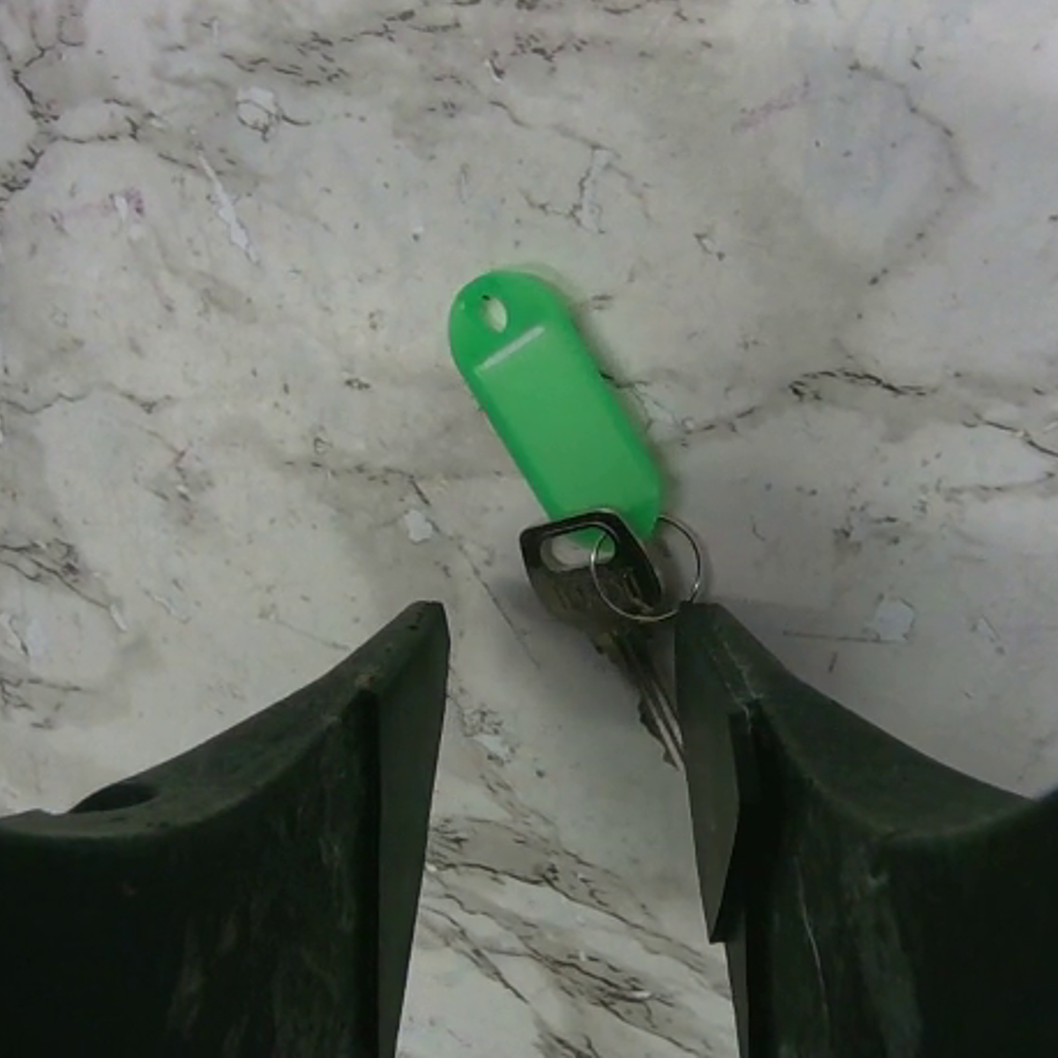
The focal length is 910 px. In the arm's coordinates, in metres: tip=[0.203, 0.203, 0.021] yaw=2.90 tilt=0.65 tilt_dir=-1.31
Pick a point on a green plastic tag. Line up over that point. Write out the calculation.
Green plastic tag: at (530, 370)
Going straight down, the gripper lands at: (569, 609)
Error right in the picture ≈ -0.005 m
Error up in the picture ≈ 0.041 m
Picture right, in the arm's axes = (cos(yaw), sin(yaw)) = (cos(2.90), sin(2.90)) = (-0.971, 0.239)
Picture up, in the arm's axes = (-sin(yaw), cos(yaw)) = (-0.239, -0.971)
Move = error right × picture right + error up × picture up = -0.005 × (-0.971, 0.239) + 0.041 × (-0.239, -0.971) = (-0.005, -0.041) m
Target = tip + move = (0.203, 0.203) + (-0.005, -0.041) = (0.198, 0.162) m
Distance to move = √((-0.005)² + (-0.041)²) = 0.041 m
Already lined up (within 0.02 m)? 0.041 ≥ 0.02, so no
